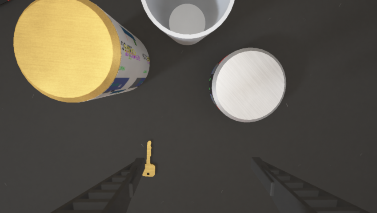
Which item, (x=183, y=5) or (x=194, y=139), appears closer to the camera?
(x=183, y=5)

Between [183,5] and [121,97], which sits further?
[121,97]

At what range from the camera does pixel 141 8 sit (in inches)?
8.71

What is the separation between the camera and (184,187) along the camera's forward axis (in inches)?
10.22

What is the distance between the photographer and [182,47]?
22.9 centimetres

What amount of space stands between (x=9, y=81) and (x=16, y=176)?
13.2 cm

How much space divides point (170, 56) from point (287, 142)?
0.645 ft

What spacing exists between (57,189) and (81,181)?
0.037 meters

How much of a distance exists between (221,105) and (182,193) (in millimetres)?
146

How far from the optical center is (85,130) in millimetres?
244

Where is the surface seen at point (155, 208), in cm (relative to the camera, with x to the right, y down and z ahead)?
(-4.8, 15.0, 26.4)

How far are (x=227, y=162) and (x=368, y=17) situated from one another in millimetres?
257

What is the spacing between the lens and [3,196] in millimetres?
258

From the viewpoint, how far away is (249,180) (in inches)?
10.20

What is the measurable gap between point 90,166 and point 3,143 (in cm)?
12.0

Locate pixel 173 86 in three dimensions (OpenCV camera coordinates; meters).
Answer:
(-0.019, -0.026, 0.237)

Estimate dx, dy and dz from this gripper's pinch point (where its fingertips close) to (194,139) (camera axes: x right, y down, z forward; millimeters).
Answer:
(1, 2, 106)

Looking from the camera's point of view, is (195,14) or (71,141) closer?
(195,14)

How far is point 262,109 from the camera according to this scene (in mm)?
207

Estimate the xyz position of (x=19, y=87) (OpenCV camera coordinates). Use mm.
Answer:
(-219, -24, 235)

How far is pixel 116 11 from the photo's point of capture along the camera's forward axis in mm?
221

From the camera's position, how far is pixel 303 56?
0.233 metres

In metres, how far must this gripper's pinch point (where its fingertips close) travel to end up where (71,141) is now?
0.196
